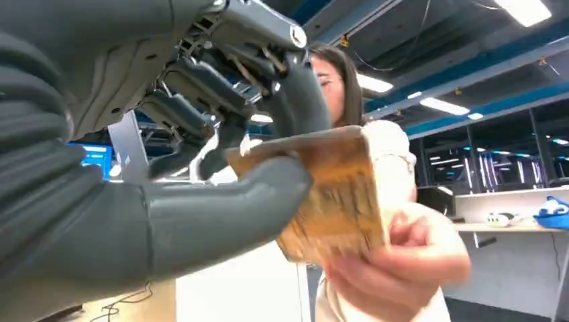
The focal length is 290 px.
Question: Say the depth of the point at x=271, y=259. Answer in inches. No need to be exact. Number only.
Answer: 17

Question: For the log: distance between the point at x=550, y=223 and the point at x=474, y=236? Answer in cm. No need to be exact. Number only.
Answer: 46

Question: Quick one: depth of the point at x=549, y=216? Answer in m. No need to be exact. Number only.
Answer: 1.66

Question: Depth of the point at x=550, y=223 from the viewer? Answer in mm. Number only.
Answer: 1643

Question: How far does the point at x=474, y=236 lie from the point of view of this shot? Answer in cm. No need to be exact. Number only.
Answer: 202

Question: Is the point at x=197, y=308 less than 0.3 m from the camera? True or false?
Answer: False.

